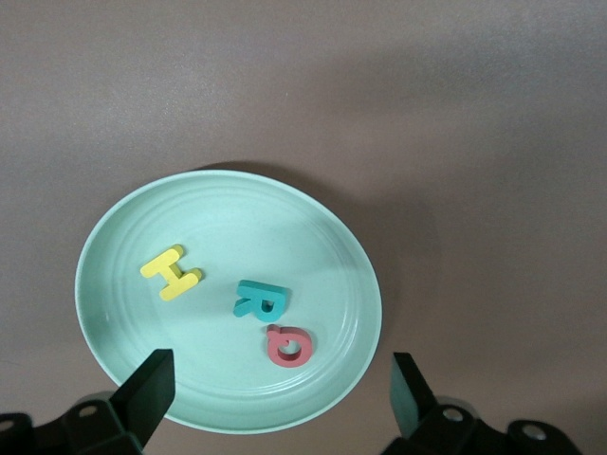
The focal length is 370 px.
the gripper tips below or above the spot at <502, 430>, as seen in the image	above
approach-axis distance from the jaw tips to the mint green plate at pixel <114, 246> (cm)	8
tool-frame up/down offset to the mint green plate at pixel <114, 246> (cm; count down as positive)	-5
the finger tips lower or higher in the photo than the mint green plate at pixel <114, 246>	lower
